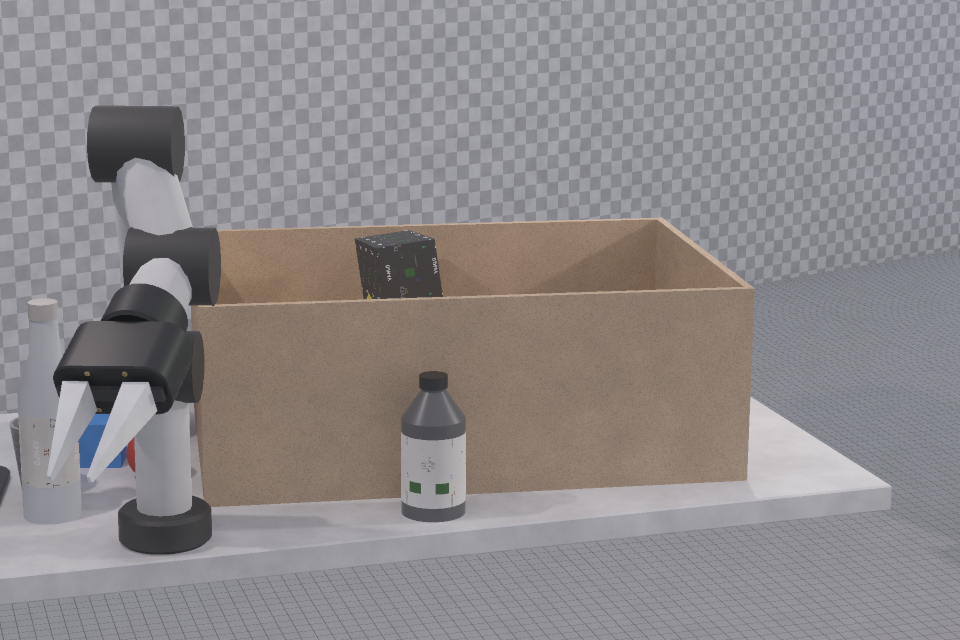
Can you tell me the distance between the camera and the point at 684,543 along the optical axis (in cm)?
423.6

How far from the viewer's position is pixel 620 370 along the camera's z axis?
2.178 metres

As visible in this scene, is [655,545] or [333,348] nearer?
[333,348]

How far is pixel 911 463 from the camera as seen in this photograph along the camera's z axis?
476.9cm

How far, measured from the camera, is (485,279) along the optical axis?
2535mm

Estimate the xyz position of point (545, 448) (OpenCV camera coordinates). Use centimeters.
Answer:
(7.1, 14.0, 218.6)

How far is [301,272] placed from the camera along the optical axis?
249.3 centimetres

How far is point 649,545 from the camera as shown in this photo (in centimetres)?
422.3

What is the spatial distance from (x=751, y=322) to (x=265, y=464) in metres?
0.549

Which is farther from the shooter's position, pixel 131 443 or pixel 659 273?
pixel 659 273

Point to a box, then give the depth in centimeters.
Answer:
[398, 266], 225.2 centimeters

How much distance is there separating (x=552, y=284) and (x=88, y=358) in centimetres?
95.0

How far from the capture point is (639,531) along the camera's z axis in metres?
2.140

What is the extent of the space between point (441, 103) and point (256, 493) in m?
3.652

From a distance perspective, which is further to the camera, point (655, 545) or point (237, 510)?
point (655, 545)

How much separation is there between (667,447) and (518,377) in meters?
0.189

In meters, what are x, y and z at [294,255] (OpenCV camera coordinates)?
(-0.230, -0.080, 2.487)

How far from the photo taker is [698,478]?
87.58 inches
